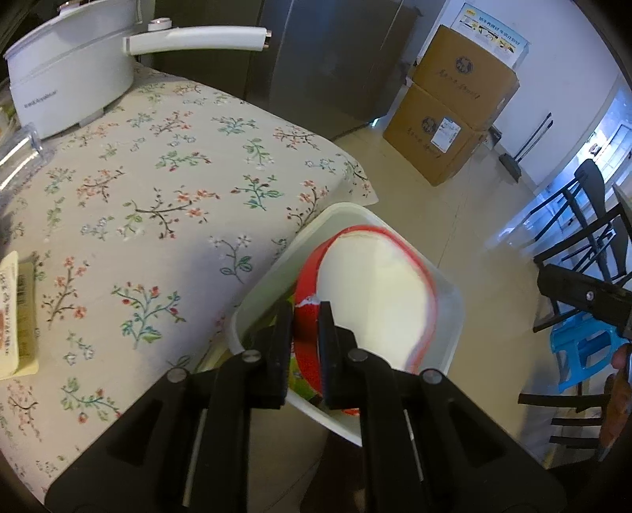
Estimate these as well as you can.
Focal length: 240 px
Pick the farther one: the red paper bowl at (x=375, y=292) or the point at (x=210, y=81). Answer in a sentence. I think the point at (x=210, y=81).
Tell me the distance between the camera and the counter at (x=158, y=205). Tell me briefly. About 167mm.
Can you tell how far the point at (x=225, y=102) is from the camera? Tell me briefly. Looks like 268mm.
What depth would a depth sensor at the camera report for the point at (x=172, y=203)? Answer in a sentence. It's roughly 171mm from the lens.
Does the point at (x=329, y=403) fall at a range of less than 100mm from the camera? yes
